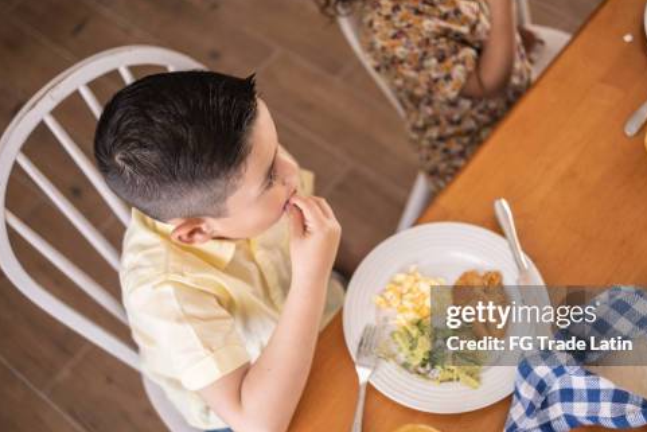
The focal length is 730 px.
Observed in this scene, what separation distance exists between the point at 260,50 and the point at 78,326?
1.54m

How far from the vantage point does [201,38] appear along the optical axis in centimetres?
259

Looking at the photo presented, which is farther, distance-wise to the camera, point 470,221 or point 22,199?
point 22,199

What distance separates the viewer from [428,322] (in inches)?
38.8

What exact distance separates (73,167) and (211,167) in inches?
62.7

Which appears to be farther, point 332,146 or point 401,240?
point 332,146

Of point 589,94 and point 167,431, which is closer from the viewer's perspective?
point 589,94

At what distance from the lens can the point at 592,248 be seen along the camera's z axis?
1015mm

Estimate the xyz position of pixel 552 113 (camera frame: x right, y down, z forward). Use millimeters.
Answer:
(363, -162, 1149)

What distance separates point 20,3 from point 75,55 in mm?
369

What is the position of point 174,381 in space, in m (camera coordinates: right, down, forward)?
(-0.24, 0.27, 1.20)

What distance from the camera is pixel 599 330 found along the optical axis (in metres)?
0.89

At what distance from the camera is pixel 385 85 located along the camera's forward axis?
147 centimetres

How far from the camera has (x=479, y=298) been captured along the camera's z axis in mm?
998

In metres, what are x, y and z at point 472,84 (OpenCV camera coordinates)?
(0.30, -0.26, 1.45)

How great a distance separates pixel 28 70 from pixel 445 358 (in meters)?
2.12

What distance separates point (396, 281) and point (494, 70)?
0.59 metres

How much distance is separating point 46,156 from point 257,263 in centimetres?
145

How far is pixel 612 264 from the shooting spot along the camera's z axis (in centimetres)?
100

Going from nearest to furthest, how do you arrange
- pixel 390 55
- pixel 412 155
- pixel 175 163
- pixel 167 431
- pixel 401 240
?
pixel 175 163 < pixel 401 240 < pixel 390 55 < pixel 167 431 < pixel 412 155

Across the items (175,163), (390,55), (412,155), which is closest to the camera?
(175,163)

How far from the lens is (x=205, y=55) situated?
2.54m

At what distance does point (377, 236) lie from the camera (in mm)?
2133
